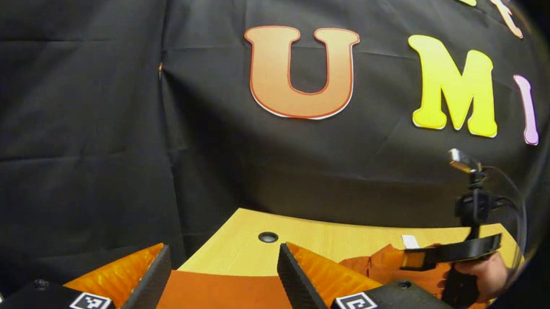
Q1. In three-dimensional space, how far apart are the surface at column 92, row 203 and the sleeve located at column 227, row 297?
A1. 47.5 centimetres

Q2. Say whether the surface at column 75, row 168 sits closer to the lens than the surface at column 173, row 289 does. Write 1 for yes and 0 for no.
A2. 0

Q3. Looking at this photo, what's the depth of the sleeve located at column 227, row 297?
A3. 33.0 centimetres

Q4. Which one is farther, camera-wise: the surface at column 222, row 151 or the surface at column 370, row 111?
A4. the surface at column 222, row 151

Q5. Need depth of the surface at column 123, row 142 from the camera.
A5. 55.0 centimetres

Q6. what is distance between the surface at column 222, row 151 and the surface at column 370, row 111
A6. 44.9 centimetres

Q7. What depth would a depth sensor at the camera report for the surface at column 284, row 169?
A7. 65.8 centimetres

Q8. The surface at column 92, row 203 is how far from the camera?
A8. 48.2 centimetres

